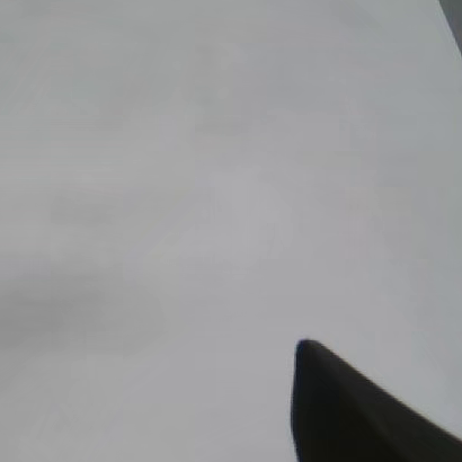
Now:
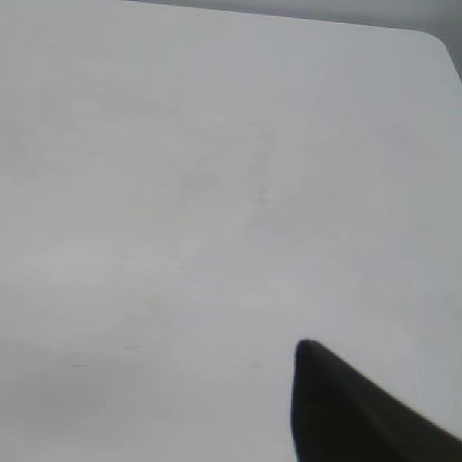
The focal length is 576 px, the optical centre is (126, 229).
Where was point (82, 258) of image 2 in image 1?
[22, 186]
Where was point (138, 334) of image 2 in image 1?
[90, 263]
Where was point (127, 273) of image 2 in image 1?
[73, 197]
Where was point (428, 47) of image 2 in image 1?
out of view
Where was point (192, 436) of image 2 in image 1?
[156, 363]
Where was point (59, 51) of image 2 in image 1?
out of view
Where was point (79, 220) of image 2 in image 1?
[13, 142]
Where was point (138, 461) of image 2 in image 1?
[102, 396]
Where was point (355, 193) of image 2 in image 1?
[310, 79]
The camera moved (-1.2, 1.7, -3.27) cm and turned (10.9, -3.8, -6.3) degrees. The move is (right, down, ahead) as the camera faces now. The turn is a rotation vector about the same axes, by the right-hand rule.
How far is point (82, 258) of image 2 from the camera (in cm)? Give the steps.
In image 1: (22, 186)
Lens distortion: small
With the camera's turn undone = (22, 186) rotated by (-10.9, 3.8, 6.3) degrees = (60, 287)
Disparity in y = 287 − 258 = 29 px
Pixels from centre = 287 − 229 = 58 px
Depth = (focal length × move down − pixels from centre × move ahead) / disparity = (576 × 1.7 − 58 × (-3.27)) / 29 = (979.2 − (-189.66)) / 29 = 1168.86 / 29 = 40.3 cm
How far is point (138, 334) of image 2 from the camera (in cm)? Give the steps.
In image 1: (90, 263)
Lens distortion: small
With the camera's turn undone = (90, 263) rotated by (-10.9, 3.8, 6.3) degrees = (118, 373)
Disparity in y = 373 − 334 = 39 px
Pixels from centre = 373 − 229 = 144 px
Depth = (focal length × move down − pixels from centre × move ahead) / disparity = (576 × 1.7 − 144 × (-3.27)) / 39 = (979.2 − (-470.88)) / 39 = 1450.08 / 39 = 37.2 cm
